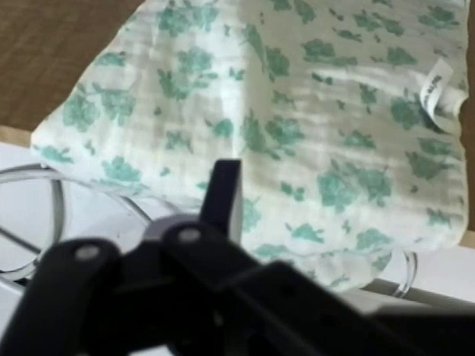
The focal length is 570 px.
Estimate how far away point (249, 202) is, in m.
0.201
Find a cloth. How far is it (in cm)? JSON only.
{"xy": [269, 64], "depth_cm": 23.0}
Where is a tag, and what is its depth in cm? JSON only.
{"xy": [435, 87], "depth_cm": 23.6}
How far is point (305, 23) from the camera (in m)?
0.258
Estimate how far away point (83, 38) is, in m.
0.252
